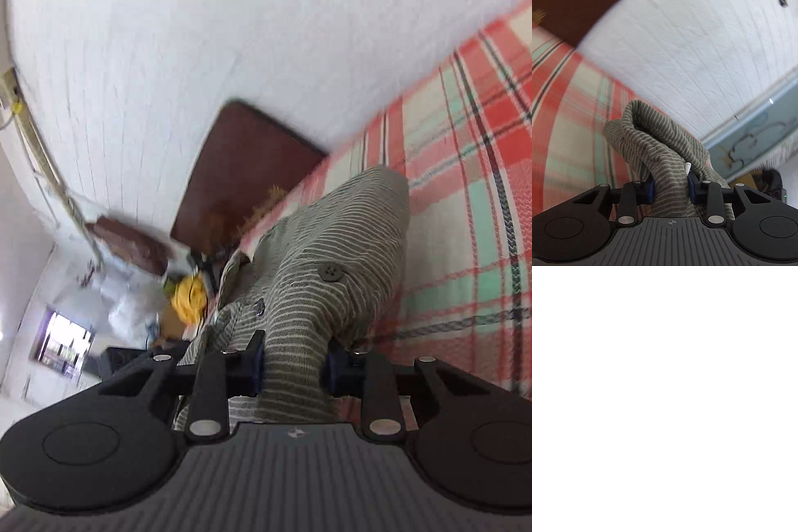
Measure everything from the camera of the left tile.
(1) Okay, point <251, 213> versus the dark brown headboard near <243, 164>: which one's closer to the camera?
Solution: The dark brown headboard near <243, 164>.
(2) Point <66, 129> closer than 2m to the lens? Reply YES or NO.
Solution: YES.
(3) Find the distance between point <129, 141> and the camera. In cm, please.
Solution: 79.9cm.
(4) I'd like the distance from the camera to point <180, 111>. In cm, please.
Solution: 64.7cm.
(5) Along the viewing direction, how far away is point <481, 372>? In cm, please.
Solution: 14.8cm.
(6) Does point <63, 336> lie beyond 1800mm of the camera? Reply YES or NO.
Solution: YES.
